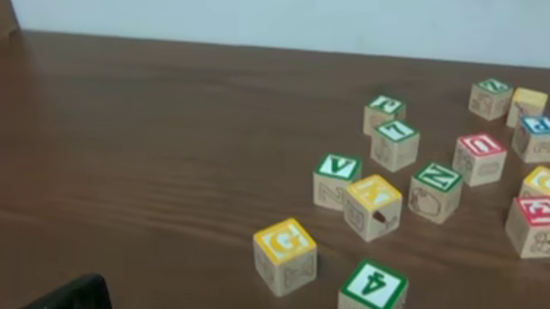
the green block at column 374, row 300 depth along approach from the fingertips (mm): 120
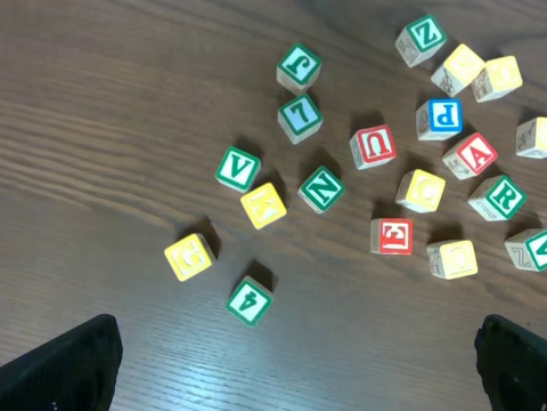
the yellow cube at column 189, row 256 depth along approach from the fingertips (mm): 186
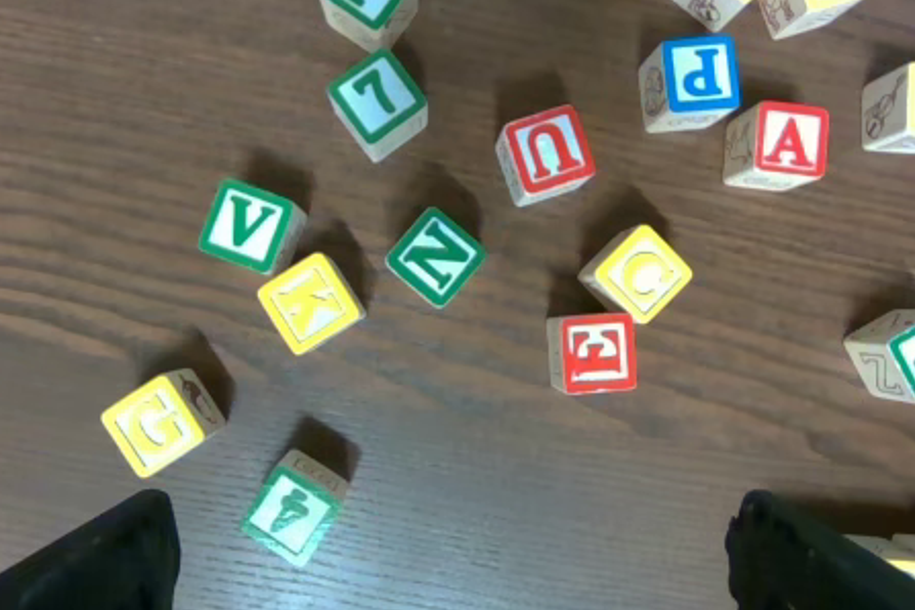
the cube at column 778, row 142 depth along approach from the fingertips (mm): 197
